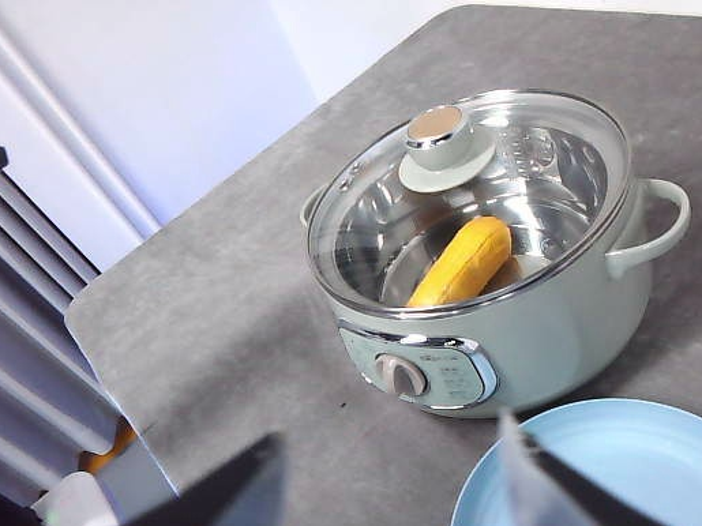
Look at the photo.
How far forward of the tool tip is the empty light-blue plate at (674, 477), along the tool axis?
0.211 m
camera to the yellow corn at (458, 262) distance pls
0.475 m
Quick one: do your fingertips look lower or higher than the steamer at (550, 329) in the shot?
lower
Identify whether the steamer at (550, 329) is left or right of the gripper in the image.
right
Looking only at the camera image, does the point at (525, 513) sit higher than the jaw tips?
no
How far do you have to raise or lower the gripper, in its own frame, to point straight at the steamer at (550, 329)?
down by 0.070 m
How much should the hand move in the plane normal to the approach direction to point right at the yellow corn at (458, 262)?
right by 0.048 m and down by 0.054 m
